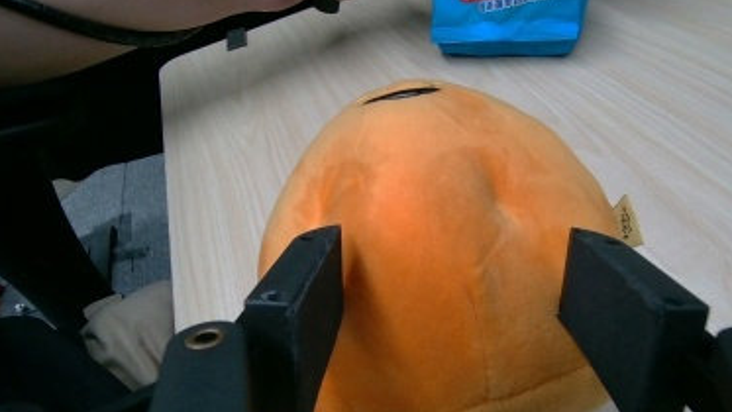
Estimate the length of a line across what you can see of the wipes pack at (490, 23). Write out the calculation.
True size ≈ 10.9 cm
Endpoints: (432, 23), (581, 23)
Size in the image = 581 - 432 = 149 px
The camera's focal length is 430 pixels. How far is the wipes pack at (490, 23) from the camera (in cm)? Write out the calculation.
Distance from the camera = focal length * true size / size in the image = 430 * 10.9 / 149 = 31.5 cm
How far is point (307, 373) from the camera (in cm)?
7.2
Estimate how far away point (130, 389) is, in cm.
29.1
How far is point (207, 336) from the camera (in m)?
0.066
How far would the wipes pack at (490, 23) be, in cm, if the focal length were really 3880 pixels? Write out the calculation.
Distance from the camera = focal length * true size / size in the image = 3880 * 10.9 / 149 = 283.8 cm
